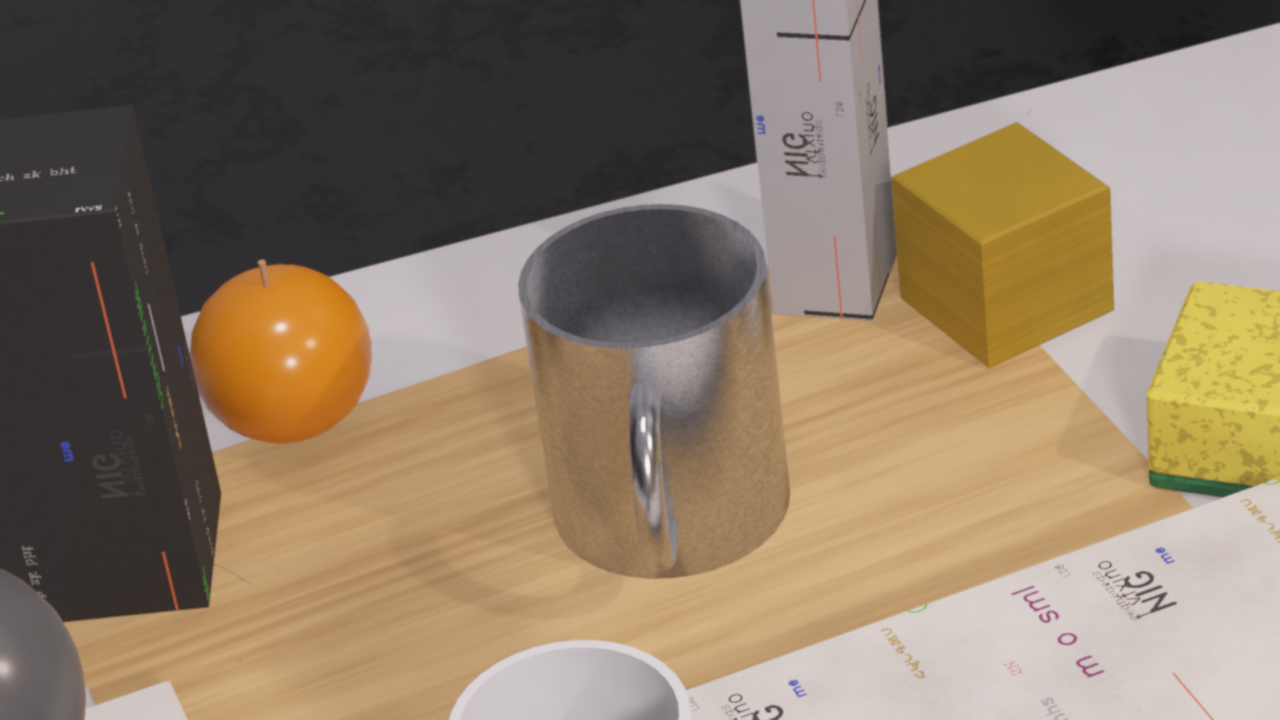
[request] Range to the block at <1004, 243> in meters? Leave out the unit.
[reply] 1.20
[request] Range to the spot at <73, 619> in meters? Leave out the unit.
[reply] 1.17
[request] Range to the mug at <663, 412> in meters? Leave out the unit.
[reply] 1.12
